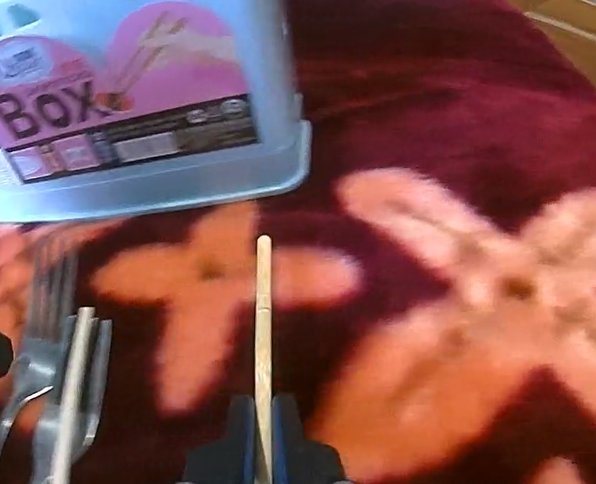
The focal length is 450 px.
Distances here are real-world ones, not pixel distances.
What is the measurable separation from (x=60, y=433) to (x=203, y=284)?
7.5cm

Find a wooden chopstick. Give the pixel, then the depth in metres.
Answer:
(263, 314), 0.140 metres

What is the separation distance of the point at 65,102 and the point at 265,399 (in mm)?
140

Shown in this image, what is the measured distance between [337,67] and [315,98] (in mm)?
42

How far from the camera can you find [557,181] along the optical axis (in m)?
0.19

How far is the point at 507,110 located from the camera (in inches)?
8.88

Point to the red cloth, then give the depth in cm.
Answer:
(512, 139), 20.8 cm

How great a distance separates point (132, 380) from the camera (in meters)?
0.14

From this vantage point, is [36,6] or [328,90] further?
[328,90]

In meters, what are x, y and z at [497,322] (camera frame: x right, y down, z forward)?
(0.067, 0.025, 0.138)

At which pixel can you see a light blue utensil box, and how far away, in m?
(113, 81), 0.154 m

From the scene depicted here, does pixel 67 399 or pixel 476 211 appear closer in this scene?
pixel 67 399

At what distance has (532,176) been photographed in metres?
0.19

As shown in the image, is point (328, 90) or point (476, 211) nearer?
point (476, 211)

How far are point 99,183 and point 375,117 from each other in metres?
0.14

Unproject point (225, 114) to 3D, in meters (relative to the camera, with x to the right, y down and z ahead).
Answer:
(-0.028, -0.051, 0.171)

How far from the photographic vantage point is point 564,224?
0.550 ft

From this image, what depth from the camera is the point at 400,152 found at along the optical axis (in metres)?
0.21

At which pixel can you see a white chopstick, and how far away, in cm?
[73, 372], 13.9 cm

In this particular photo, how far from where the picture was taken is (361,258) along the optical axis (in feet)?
0.53

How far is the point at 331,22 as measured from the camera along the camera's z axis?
12.92 inches
